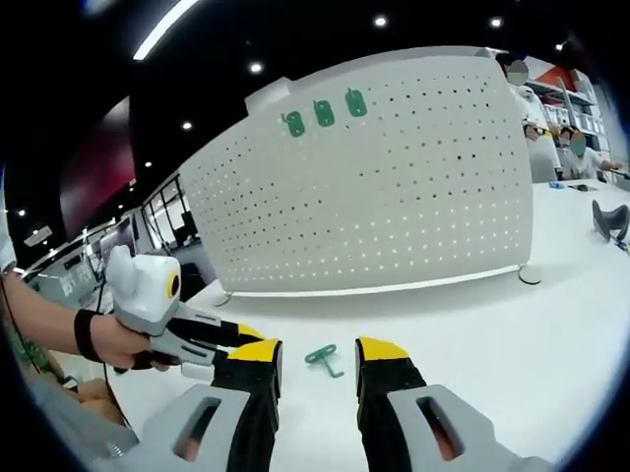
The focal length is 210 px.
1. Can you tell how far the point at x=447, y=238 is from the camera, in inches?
I'd estimate 11.1 inches.
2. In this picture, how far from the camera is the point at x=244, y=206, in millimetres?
Approximately 391 millimetres.
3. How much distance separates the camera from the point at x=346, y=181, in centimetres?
That's 30.7 centimetres.
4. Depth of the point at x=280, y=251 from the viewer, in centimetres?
I'd estimate 40.2 centimetres.
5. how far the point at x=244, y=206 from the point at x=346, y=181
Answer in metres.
About 0.209 metres, straight-line.
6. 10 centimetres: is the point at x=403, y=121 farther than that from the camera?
Yes
